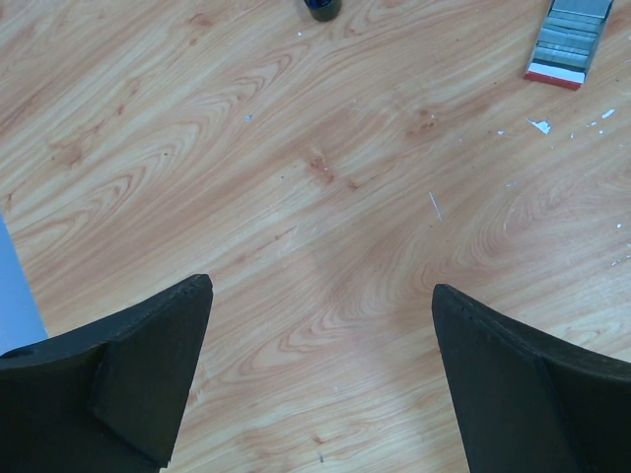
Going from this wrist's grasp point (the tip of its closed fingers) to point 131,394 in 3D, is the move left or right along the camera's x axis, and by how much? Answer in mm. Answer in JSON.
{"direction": "left", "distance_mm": 44}

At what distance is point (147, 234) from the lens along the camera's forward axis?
358mm

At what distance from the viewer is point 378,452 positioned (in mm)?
299

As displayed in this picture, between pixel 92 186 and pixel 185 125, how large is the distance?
117mm

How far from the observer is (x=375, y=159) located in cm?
30.6

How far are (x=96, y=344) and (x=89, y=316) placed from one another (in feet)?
1.14

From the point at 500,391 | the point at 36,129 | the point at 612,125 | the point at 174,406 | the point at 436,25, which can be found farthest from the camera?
the point at 36,129

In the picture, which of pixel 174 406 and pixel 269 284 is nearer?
pixel 174 406

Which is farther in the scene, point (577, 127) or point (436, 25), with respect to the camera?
point (436, 25)

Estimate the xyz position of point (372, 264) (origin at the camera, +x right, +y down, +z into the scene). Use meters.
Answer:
(0.040, 0.019, 0.305)

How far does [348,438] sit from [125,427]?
0.25 m

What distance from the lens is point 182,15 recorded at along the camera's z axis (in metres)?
0.35

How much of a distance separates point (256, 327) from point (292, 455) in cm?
10.9

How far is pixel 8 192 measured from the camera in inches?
15.84

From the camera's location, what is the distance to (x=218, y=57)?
1.130ft

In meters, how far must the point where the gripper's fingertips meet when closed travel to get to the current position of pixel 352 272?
0.16

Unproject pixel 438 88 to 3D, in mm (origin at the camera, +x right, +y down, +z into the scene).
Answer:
(90, -117, 296)

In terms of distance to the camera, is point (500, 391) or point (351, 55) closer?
point (500, 391)

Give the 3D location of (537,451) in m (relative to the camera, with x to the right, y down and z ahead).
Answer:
(0.043, 0.042, 0.075)

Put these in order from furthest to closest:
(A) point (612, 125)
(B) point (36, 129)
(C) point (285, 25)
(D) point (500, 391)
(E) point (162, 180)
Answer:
(B) point (36, 129), (E) point (162, 180), (C) point (285, 25), (A) point (612, 125), (D) point (500, 391)

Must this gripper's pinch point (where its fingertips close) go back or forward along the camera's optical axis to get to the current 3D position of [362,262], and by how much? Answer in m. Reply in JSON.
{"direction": "forward", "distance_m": 0.157}

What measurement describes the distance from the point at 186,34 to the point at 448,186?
274 mm

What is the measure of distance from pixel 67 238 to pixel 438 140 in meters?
0.36

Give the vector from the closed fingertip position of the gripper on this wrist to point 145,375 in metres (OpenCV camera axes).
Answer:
(-0.044, 0.016, -0.052)

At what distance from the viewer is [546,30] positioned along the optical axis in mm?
273

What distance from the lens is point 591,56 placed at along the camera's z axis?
26.4cm

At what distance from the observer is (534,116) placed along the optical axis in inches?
10.95
